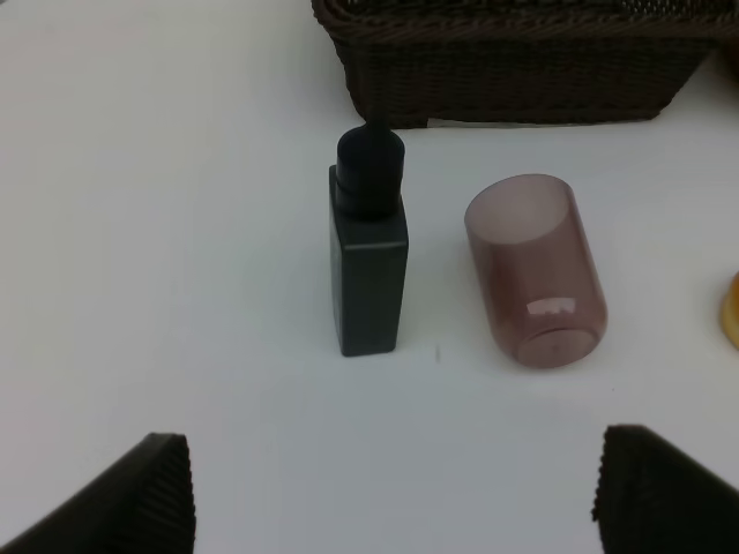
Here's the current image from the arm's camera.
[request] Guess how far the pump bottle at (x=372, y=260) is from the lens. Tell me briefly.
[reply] The scene depth at the pump bottle at (x=372, y=260) is 33.1cm.
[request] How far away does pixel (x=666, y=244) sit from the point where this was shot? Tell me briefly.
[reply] From the lens, pixel (x=666, y=244) is about 47.6cm away.
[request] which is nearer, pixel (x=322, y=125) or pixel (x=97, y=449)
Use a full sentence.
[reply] Comparing pixel (x=322, y=125) and pixel (x=97, y=449), the smaller distance from the camera belongs to pixel (x=97, y=449).
